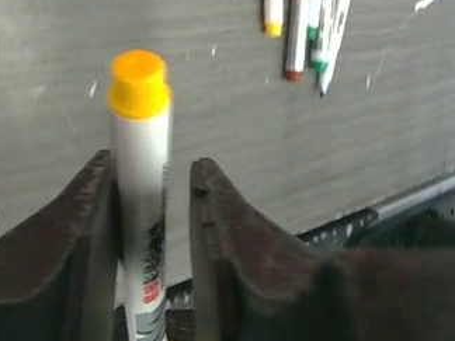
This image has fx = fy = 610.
the cap at (139, 93) how wide
No need to be exact. Don't use digits.
One centimetre
